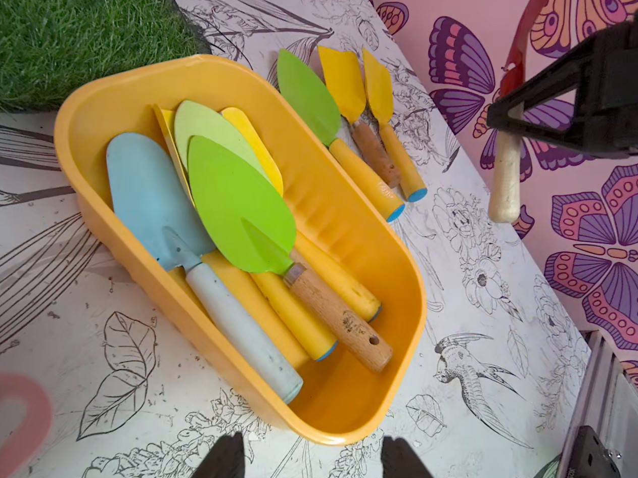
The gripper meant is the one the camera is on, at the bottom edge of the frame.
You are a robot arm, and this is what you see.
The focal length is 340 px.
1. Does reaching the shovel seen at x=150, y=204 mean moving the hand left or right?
Left.
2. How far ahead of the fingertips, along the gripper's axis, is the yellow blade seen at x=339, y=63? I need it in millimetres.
414 mm.
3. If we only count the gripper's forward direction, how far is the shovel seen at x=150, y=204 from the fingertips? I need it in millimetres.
149 mm.
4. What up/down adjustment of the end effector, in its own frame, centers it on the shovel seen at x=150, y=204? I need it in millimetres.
Up: 21 mm.
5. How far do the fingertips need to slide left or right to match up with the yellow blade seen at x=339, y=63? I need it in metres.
Right: 0.030 m.
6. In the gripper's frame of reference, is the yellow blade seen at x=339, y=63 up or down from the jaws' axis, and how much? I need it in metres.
Up: 0.105 m.
